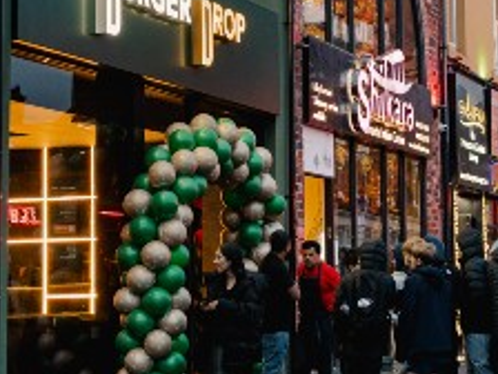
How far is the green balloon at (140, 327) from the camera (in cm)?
1170.3
